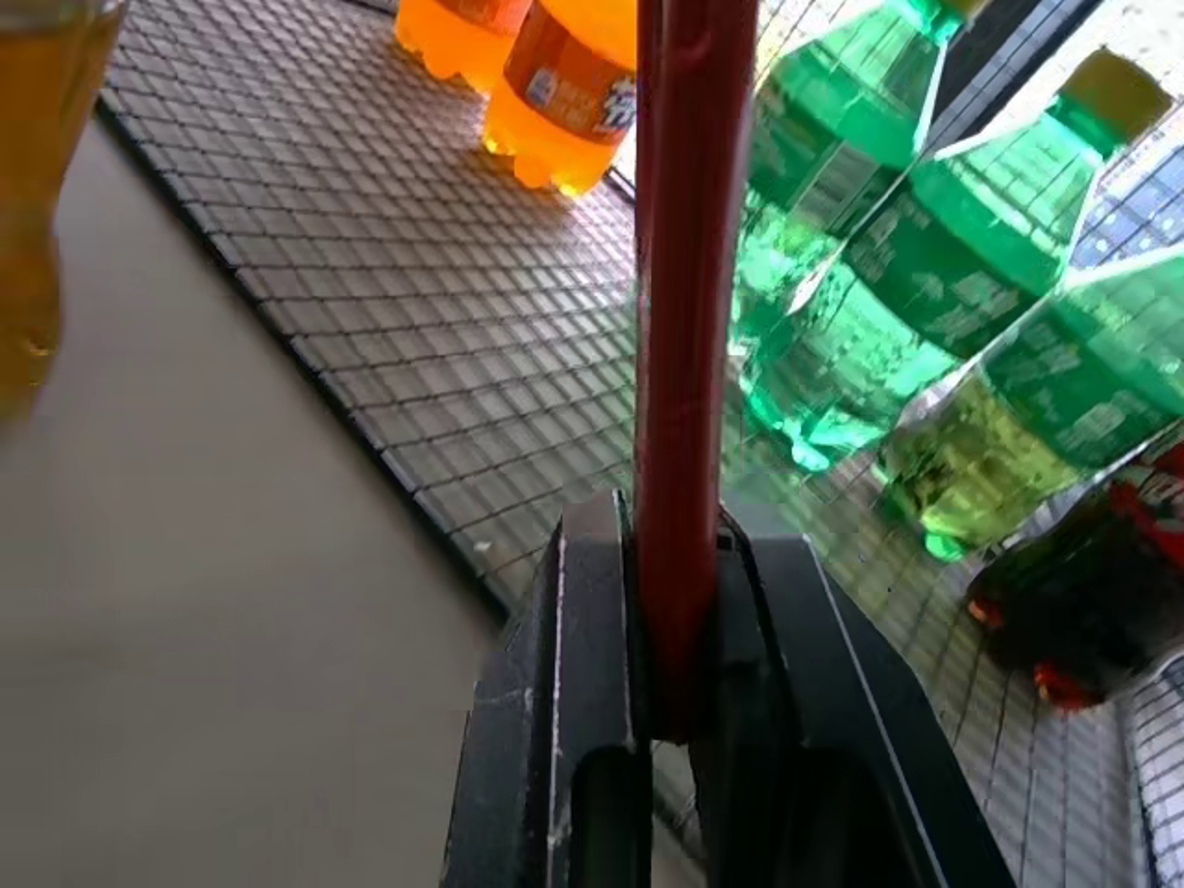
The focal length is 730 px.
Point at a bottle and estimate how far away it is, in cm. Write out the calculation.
Position in the image: (972, 239)
Edge pixels: (893, 190), (1018, 315)
Apparent span = √((1018 - 893)² + (315 - 190)²) = 177 px
Real span ≈ 5.8 cm
Distance from the camera = focal length × real span / apparent span = 730 × 5.8 / 177 = 23.9 cm
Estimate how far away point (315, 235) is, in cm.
21.7
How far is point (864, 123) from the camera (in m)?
0.247
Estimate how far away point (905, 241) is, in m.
0.241
